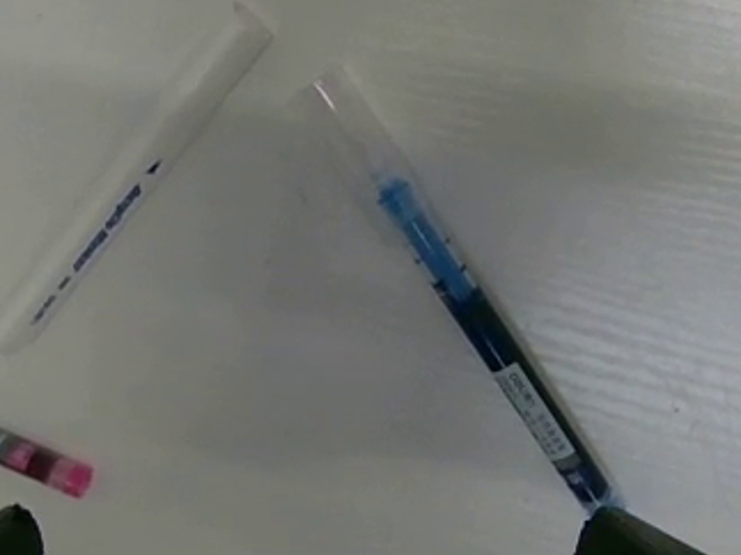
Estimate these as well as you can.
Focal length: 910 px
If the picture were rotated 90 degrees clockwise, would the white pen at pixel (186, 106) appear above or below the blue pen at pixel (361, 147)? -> Above.
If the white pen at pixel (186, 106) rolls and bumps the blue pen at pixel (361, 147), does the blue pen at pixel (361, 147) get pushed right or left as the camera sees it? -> Right.
